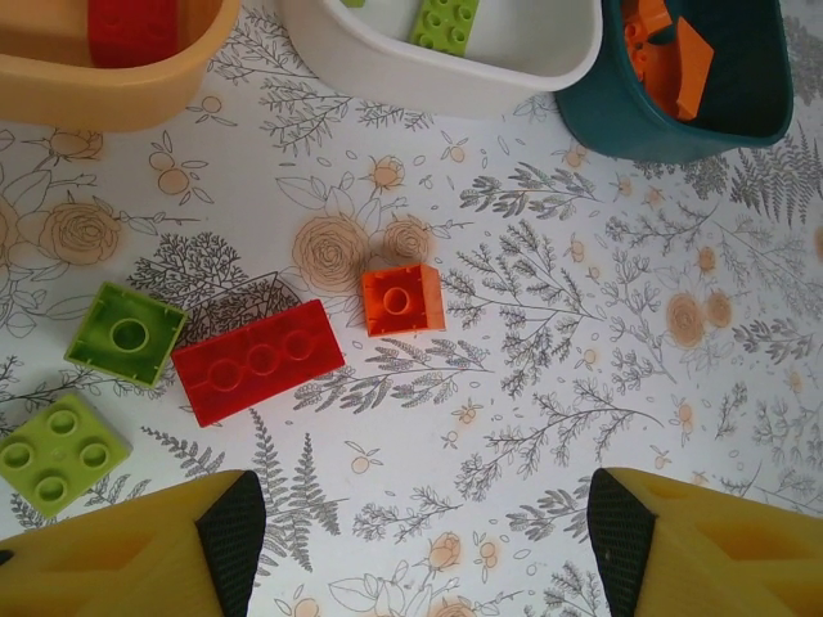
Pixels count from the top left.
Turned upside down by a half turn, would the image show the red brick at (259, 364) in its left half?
no

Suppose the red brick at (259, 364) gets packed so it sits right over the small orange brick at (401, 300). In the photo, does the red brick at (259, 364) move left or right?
right

